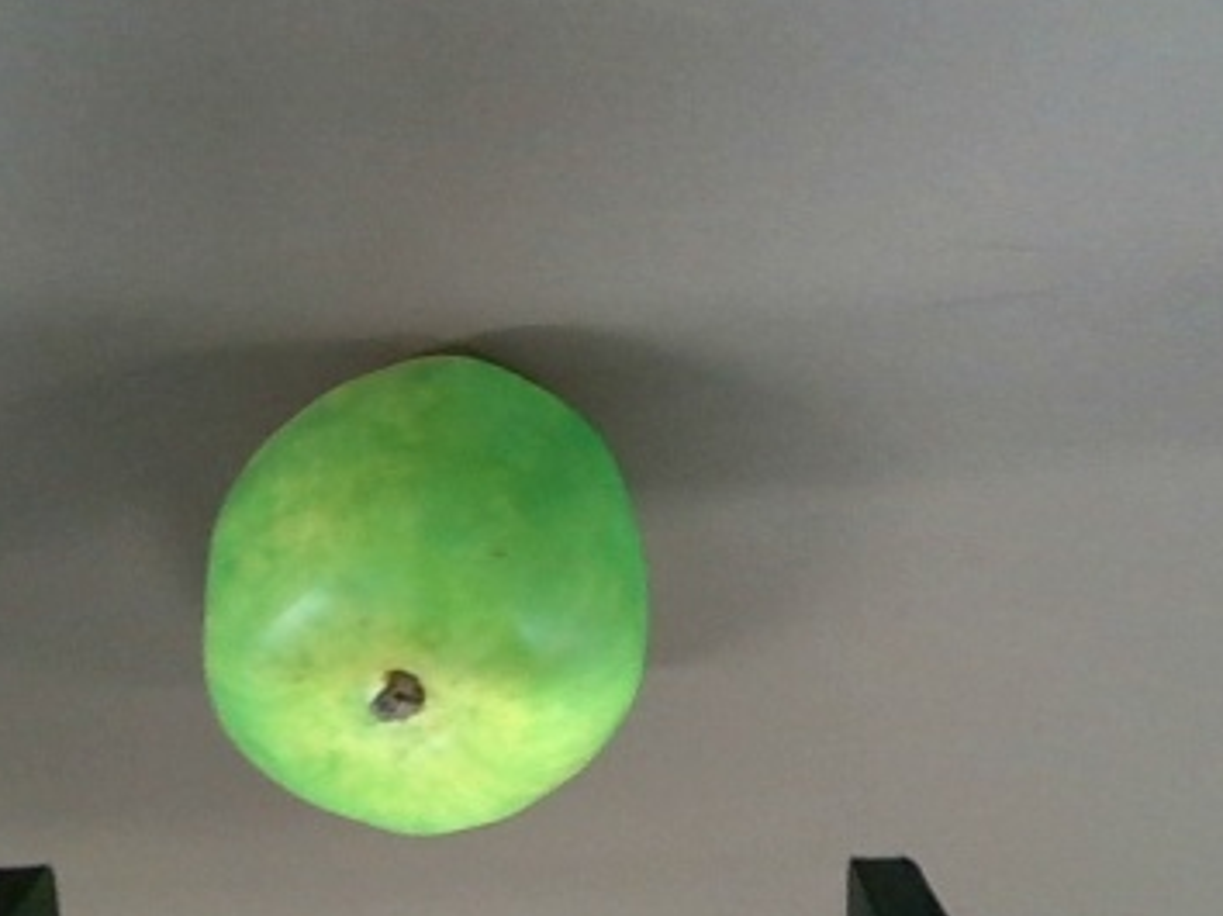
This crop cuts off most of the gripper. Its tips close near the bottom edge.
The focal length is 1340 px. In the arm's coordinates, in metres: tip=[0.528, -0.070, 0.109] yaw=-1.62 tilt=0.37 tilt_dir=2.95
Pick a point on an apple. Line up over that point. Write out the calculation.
Apple: pixel (426, 596)
Going straight down, the gripper lands at: (486, 633)
Gap right in the picture: about -0.009 m
Gap up in the picture: about 0.006 m
Picture right, in the arm's axes = (cos(yaw), sin(yaw)) = (cos(-1.62), sin(-1.62)) = (-0.049, -0.999)
Picture up, in the arm's axes = (-sin(yaw), cos(yaw)) = (0.999, -0.049)
Move = gap right * picture right + gap up * picture up = -0.009 * (-0.049, -0.999) + 0.006 * (0.999, -0.049) = (0.006, 0.009) m
Goal = tip + move = (0.528, -0.070) + (0.006, 0.009) = (0.534, -0.061) m
Distance to move = sqrt(0.006^2 + 0.009^2) = 0.011 m
Lined up before moving (within 0.02 m)? 0.011 < 0.02, so yes
